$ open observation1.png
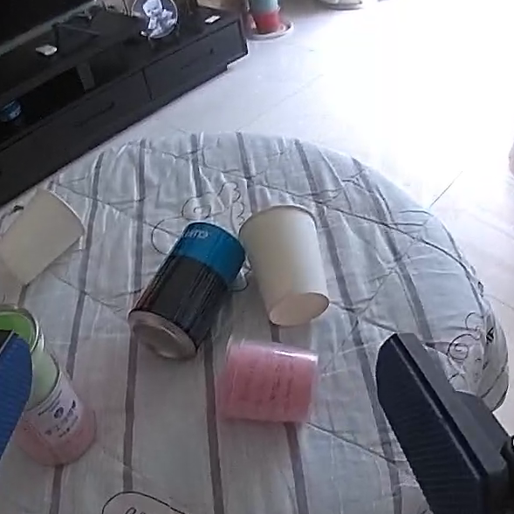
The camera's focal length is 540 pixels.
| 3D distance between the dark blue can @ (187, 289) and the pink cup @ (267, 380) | 11.3 cm |
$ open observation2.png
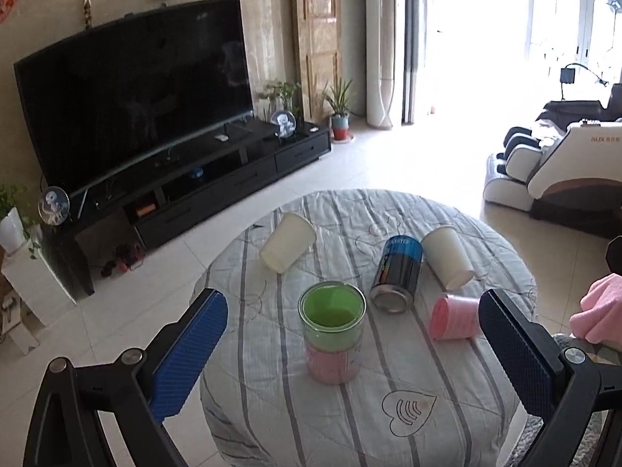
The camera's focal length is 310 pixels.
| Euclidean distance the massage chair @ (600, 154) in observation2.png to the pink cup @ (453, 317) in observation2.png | 159.3 cm |
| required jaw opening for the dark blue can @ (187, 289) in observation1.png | 6.5 cm |
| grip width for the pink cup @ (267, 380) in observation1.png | 6.9 cm |
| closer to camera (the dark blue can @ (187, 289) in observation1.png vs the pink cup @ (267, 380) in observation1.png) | The pink cup |
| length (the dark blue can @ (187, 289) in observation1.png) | 12.6 cm |
